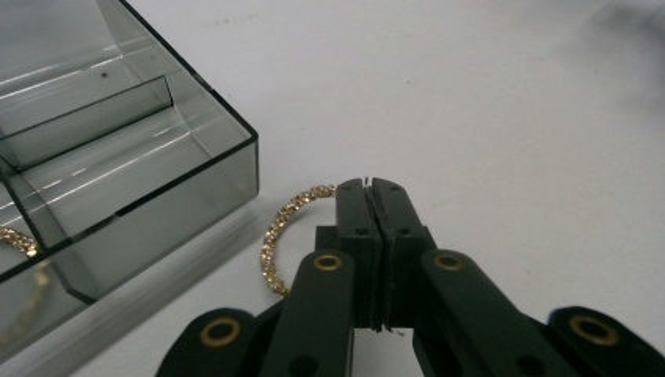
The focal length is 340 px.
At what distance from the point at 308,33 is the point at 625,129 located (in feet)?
0.643

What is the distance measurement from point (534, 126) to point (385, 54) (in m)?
0.094

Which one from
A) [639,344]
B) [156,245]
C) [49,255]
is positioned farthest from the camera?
[156,245]

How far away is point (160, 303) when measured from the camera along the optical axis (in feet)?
0.374

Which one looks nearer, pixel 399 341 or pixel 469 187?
pixel 399 341

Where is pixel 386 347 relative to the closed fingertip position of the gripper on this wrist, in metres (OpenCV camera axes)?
(0.009, 0.047, 0.003)

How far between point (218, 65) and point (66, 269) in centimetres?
13.0

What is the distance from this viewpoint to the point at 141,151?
0.141m

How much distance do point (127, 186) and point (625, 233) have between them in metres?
0.219

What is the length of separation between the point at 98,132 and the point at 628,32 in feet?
1.184

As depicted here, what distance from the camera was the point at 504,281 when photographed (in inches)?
5.35

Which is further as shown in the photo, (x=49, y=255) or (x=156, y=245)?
(x=156, y=245)

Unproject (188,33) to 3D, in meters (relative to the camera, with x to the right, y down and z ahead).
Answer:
(-0.081, -0.087, 0.190)

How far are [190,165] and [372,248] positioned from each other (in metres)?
0.095

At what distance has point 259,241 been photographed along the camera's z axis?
131 mm

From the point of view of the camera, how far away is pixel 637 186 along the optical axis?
0.574 feet

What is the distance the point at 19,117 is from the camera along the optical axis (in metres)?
0.143

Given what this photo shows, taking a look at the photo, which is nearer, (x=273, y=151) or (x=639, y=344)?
(x=639, y=344)

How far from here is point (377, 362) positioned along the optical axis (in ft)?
0.373

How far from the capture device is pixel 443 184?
0.158m

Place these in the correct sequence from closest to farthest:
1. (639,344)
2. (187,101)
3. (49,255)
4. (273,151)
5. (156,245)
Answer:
(639,344), (49,255), (156,245), (187,101), (273,151)

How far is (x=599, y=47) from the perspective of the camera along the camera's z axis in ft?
0.806

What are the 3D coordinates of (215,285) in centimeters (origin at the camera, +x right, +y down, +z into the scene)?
(-4.1, 3.4, 12.0)

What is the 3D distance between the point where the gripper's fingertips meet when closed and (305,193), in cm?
3.6

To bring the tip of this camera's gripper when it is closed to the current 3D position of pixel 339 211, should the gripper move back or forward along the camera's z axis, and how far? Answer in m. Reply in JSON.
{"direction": "back", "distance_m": 0.024}

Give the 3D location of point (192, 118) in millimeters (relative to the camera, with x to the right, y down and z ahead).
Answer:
(-57, -28, 138)

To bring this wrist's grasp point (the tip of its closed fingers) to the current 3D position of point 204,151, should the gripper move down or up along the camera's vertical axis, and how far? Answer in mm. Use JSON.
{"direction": "up", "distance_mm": 23}
